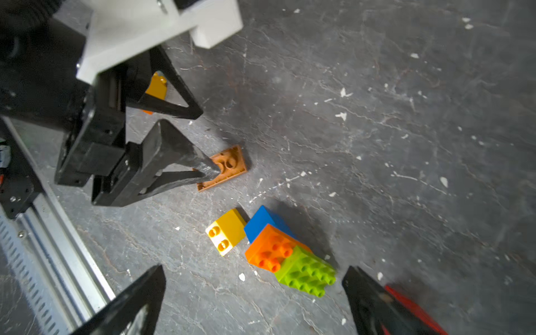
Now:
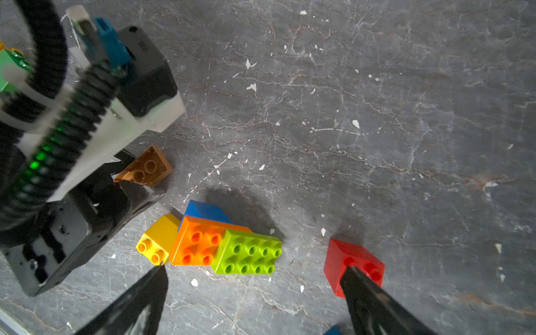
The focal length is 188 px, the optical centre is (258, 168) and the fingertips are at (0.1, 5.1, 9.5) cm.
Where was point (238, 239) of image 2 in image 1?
[305, 259]
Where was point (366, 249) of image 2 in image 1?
[422, 309]
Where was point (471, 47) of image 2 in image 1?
out of view
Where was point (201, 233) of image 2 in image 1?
[279, 244]
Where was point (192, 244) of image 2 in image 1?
[268, 251]
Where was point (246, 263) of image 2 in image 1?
[304, 282]
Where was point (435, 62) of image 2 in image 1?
out of view
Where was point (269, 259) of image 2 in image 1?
[321, 283]
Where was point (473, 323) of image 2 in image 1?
out of view
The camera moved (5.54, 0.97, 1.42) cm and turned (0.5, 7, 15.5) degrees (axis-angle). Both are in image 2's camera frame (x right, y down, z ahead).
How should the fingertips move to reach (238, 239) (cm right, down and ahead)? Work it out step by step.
In image 1: (305, 259)
Lens distortion: small
Without the rotation = (305, 259) rotated by (-0.5, -7, -15.5) degrees = (304, 246)
Disparity in x = 304 - 238 = 66 px
Pixels from centre = 304 - 258 = 46 px
Depth = (focal length * move right - pixels from centre * move ahead) / disparity = (188 * 5.54 - 46 * 1.42) / 66 = (1041.52 - 65.32) / 66 = 976.2 / 66 = 14.8 cm
Right of the camera ~ -1.5 cm
Down from the camera ~ 5.3 cm
From the fingertips = (right, down, depth) - fingertips = (-1.5, 5.3, 14.8) - (0.1, 5.1, 9.5) = (-1.6, 0.2, 5.3) cm
If I closed now, would that point be between the fingertips? no
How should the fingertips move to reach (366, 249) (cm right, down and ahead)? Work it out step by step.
In image 1: (422, 309)
Lens distortion: small
Without the rotation = (422, 309) rotated by (-0.5, -7, -15.5) degrees = (414, 256)
Disparity in x = 414 - 366 = 48 px
Pixels from centre = 414 - 258 = 156 px
Depth = (focal length * move right - pixels from centre * move ahead) / disparity = (188 * 5.54 - 156 * 1.42) / 48 = (1041.52 - 221.52) / 48 = 820 / 48 = 17.1 cm
Right of the camera ~ 10.0 cm
Down from the camera ~ 6.9 cm
From the fingertips = (right, down, depth) - fingertips = (10.0, 6.9, 17.1) - (0.1, 5.1, 9.5) = (9.9, 1.8, 7.6) cm
If I closed now, would that point be between the fingertips? no
